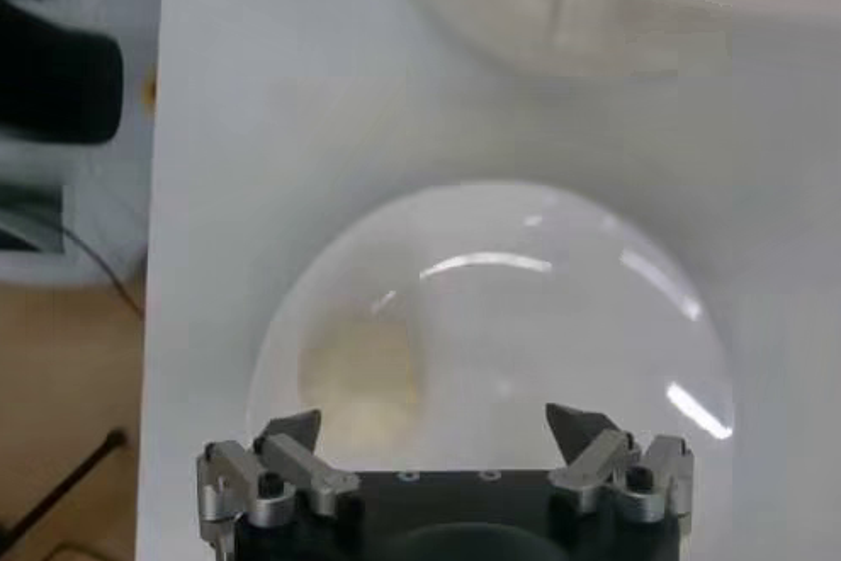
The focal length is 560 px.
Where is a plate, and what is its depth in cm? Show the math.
Pixel: (576, 310)
Edge pixels: (281, 305), (726, 364)
Apparent span = sqrt((726 - 281)^2 + (364 - 305)^2) = 449 px
True span: about 28.6 cm
Distance from the camera = focal length * true span / apparent span = 560 * 28.6 / 449 = 35.7 cm
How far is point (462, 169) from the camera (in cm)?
37.6
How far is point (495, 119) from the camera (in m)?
0.377
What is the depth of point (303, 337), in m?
0.348
